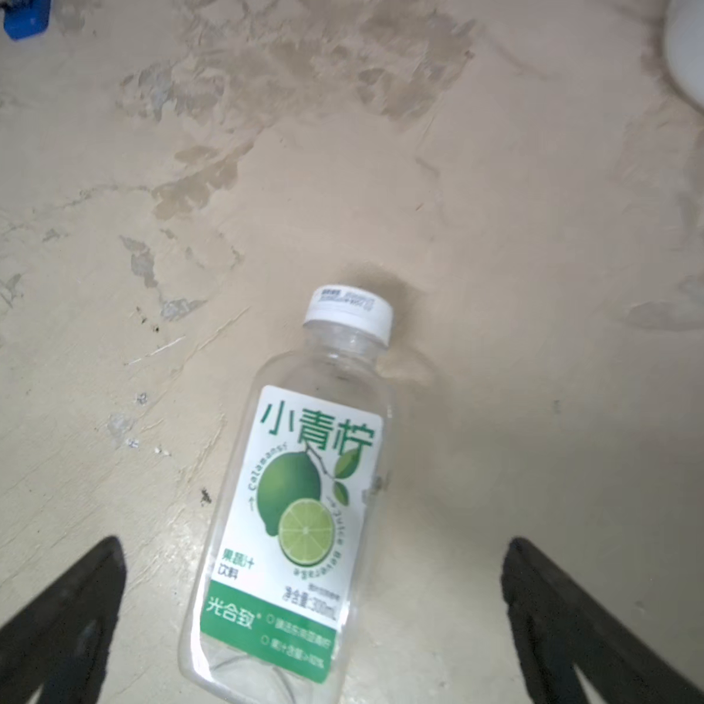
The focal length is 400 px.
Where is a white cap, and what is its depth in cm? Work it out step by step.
Pixel: (350, 306)
Edge pixels: (311, 299), (392, 323)
Span in pixels = √((392 - 311)² + (323 - 299)²) = 84 px
Physical span ≈ 3.7 cm
Distance = focal length · physical span / span in pixels = 400 · 3.7 / 84 = 17.6 cm
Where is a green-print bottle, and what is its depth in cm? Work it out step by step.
Pixel: (272, 605)
Edge pixels: (224, 479), (373, 513)
Span in pixels = √((373 - 224)² + (513 - 479)²) = 153 px
Physical span ≈ 6.1 cm
Distance = focal length · physical span / span in pixels = 400 · 6.1 / 153 = 15.9 cm
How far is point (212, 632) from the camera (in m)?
0.150
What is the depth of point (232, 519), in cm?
15.8
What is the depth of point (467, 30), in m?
0.238
